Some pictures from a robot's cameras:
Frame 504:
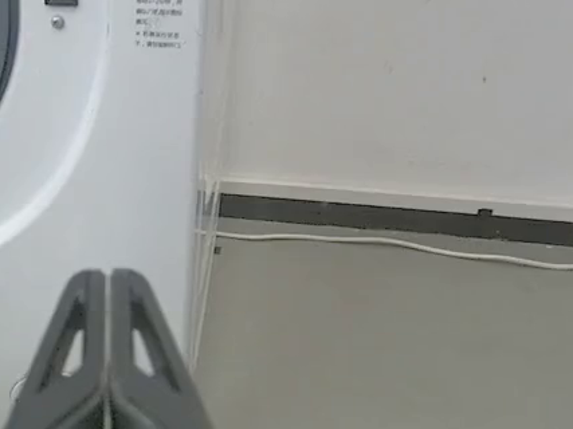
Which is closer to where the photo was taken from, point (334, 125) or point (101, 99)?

point (101, 99)

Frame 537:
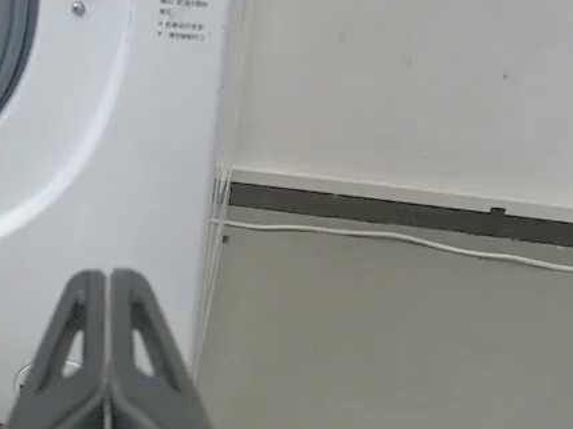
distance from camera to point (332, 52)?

approx. 962mm

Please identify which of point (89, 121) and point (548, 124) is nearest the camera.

point (89, 121)

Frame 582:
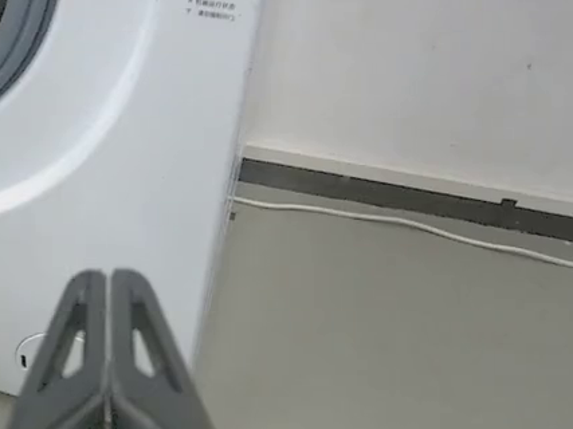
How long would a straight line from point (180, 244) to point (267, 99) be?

approx. 541mm

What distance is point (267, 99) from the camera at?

approx. 999mm

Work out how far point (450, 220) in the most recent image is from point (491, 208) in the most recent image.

approx. 57mm

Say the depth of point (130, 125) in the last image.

approx. 441mm

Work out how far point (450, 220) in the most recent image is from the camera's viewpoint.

approx. 1092mm

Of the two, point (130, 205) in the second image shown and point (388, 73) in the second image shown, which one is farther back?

point (388, 73) in the second image shown

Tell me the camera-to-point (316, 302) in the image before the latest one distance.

approx. 933mm

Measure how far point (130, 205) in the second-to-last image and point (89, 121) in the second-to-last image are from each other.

approx. 68mm

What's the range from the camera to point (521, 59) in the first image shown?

approx. 982mm

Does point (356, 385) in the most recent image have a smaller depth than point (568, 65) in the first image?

yes

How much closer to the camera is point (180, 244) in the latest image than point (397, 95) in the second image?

499mm

